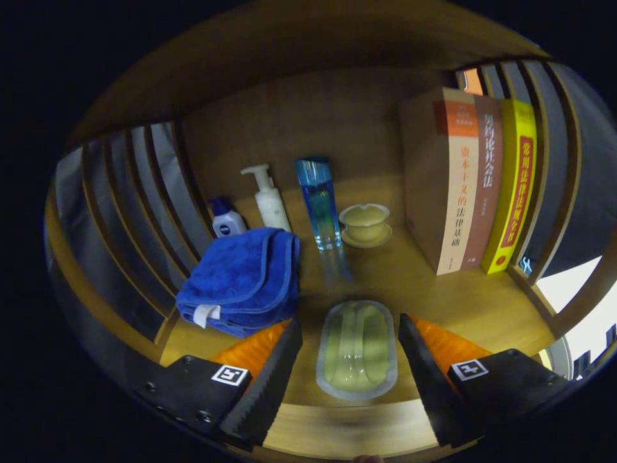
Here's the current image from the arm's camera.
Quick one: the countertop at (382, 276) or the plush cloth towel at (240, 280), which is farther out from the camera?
The countertop
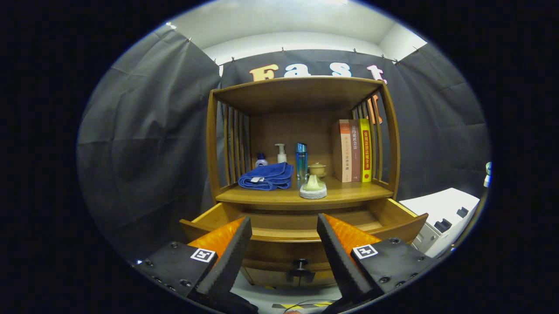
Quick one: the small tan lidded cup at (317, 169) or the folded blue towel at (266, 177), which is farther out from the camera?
The small tan lidded cup
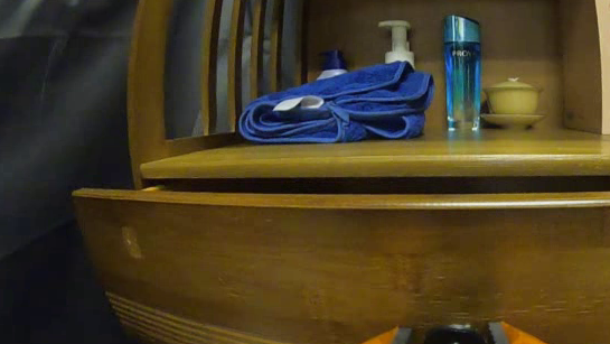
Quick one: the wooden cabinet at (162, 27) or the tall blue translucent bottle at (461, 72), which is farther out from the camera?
The tall blue translucent bottle
